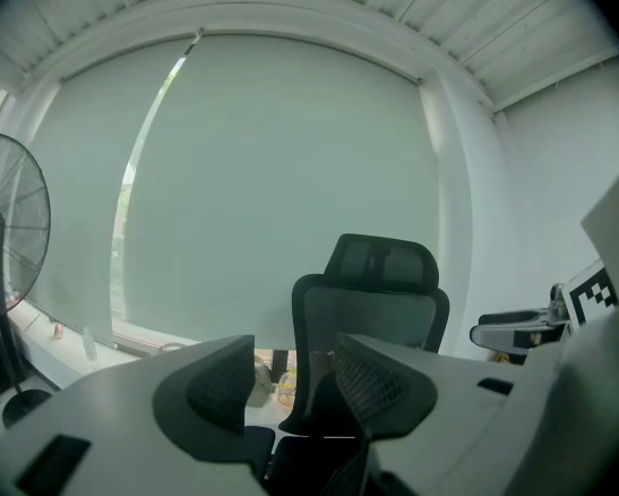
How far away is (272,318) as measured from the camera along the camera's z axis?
28.94 inches

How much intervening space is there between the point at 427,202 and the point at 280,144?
96.9 cm

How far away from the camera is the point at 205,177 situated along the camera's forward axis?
68.1 centimetres

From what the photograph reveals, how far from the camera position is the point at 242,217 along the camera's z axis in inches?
28.43

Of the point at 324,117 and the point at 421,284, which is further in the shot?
the point at 324,117

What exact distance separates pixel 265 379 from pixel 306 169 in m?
1.00

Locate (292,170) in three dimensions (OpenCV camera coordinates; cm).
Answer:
(-7.8, -37.4, 78.1)

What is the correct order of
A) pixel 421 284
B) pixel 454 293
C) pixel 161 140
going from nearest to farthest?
pixel 421 284, pixel 161 140, pixel 454 293

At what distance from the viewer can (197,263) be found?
2.199 ft

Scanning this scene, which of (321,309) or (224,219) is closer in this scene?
(321,309)

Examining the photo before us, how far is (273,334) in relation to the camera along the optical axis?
733mm

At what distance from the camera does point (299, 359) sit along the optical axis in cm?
46.5

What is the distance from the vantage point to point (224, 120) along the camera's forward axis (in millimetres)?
700

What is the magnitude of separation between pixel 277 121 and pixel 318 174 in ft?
1.19

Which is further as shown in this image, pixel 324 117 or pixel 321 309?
pixel 324 117

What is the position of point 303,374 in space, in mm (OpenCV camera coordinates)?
(-13, 387, 452)

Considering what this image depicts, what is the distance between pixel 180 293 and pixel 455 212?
161.5cm

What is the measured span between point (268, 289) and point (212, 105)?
101.0 cm

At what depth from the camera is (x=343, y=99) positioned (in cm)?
86.8

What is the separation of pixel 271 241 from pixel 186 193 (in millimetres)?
462

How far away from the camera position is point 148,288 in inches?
23.80

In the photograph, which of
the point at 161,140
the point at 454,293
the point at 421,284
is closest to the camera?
the point at 421,284

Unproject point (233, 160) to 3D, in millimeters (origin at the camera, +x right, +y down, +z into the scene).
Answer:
(-352, -417, 713)
